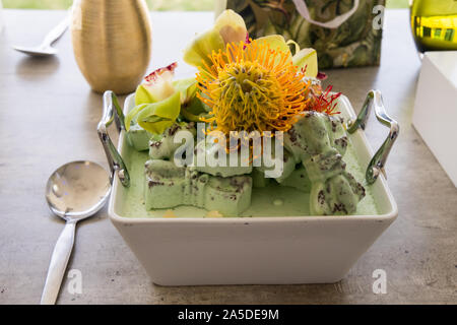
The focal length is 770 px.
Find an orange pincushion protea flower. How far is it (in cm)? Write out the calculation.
Position in the image: (252, 88)
Edge pixels: (197, 80), (307, 95)
Apparent size = √((307 − 197)² + (95 − 80)²) = 111 px
Physical size ≈ 9.3 cm
Depth = focal length × physical size / apparent size = 770 × 9.3 / 111 = 64.5 cm
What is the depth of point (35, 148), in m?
0.891
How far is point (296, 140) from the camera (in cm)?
65.9
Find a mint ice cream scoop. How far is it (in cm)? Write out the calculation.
Position in the image: (195, 189)
Edge pixels: (145, 181), (250, 197)
Apparent size = √((250 − 145)² + (197 − 181)²) = 106 px
Physical size ≈ 9.2 cm
Depth = focal length × physical size / apparent size = 770 × 9.2 / 106 = 66.8 cm
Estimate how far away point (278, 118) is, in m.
0.659
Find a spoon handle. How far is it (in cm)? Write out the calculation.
Position in the image: (58, 264)
Edge pixels: (46, 304), (71, 221)
Apparent size = √((71 − 46)² + (304 − 221)²) = 87 px
Physical size ≈ 8.0 cm
Depth = focal length × physical size / apparent size = 770 × 8.0 / 87 = 70.8 cm
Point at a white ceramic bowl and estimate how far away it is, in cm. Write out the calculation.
Position in the image: (253, 239)
Edge pixels: (131, 249), (391, 222)
Apparent size = √((391 − 131)² + (249 − 222)²) = 261 px
Physical size ≈ 22.3 cm
Depth = focal length × physical size / apparent size = 770 × 22.3 / 261 = 65.8 cm
